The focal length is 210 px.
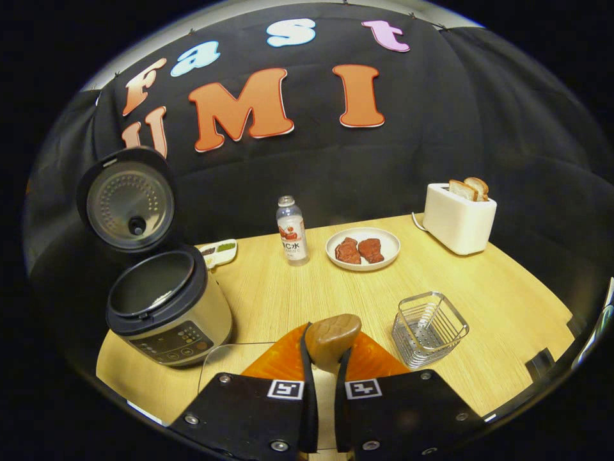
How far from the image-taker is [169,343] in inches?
7.78

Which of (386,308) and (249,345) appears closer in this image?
(249,345)

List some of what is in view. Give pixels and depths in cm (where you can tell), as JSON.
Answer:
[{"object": "toaster", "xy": [458, 218], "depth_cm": 40.8}, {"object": "wooden spoon", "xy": [331, 334], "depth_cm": 9.9}, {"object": "wooden table", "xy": [506, 308]}, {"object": "wire chopstick holder", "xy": [428, 328]}, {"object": "water bottle", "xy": [291, 230]}, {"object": "rice cooker", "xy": [167, 317], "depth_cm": 19.3}]

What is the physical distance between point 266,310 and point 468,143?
102.2 centimetres

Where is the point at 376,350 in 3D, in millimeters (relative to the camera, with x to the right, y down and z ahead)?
(39, 79, 94)

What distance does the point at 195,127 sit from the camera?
1.872 ft

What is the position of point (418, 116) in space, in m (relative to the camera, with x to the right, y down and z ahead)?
(0.413, -0.498, 0.579)

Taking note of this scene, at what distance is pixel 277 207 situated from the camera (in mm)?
763

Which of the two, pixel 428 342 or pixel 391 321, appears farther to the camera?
pixel 391 321

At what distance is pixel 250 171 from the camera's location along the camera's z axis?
0.682m

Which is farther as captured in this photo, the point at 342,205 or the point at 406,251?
the point at 342,205

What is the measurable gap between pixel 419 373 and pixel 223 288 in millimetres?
519

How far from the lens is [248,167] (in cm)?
67.4

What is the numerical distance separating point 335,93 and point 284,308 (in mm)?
753

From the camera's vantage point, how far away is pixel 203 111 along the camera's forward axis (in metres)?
0.539

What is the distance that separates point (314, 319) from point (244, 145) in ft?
2.093

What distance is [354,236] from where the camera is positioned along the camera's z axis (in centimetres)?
62.2

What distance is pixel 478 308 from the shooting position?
0.855 feet
